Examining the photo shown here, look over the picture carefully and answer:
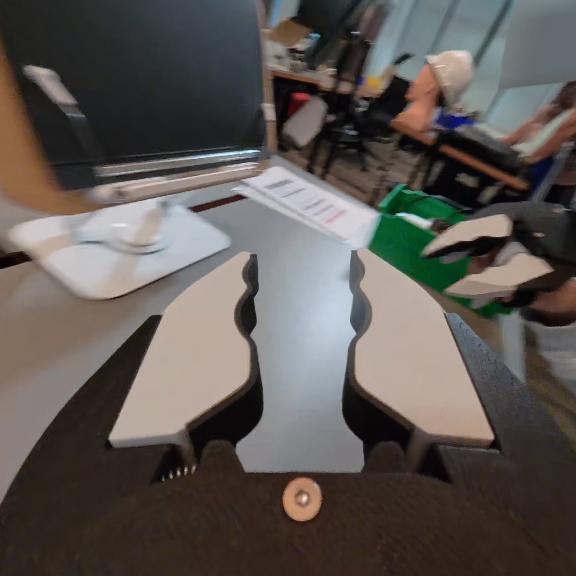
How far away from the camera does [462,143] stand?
62.29 inches

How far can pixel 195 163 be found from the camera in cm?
35.5

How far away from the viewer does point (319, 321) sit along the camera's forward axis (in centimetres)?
45.5

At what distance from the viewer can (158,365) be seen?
8.0cm

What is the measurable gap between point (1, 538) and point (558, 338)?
1.599ft

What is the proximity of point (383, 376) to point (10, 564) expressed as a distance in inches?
2.69

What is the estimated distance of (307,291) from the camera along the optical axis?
49.8 centimetres

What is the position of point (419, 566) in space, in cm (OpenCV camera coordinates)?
(1.8, 3.7, 4.4)

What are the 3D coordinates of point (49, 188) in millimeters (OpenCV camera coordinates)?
(-180, -78, 260)

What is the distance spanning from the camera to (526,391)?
0.068 metres

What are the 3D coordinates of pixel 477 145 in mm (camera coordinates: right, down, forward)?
(951, -714, 1533)

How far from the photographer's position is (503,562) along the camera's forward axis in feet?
0.142

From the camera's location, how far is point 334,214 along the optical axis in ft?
2.440

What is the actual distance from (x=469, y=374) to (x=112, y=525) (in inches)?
2.82

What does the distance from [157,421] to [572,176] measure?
235.5 cm

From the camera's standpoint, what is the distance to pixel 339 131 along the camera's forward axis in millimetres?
1708

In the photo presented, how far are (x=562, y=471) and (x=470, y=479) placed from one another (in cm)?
1.7
